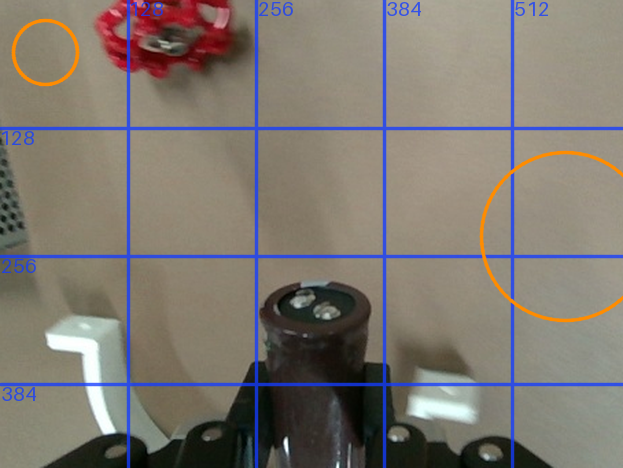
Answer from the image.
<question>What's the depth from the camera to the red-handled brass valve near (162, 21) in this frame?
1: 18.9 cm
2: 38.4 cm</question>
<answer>1</answer>
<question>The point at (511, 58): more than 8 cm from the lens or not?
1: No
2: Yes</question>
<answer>2</answer>
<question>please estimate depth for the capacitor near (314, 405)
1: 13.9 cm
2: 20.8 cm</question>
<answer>1</answer>
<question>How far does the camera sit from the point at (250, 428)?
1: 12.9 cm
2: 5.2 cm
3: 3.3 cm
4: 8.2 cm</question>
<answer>1</answer>
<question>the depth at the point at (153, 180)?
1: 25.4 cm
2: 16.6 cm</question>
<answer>1</answer>
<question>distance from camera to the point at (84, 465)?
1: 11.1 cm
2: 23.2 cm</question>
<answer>1</answer>
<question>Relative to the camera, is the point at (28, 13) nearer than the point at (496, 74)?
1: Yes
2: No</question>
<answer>2</answer>
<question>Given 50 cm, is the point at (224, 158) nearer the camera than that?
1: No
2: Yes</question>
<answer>2</answer>
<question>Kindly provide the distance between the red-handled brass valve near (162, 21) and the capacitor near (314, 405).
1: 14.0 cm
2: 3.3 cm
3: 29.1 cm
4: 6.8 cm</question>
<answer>1</answer>
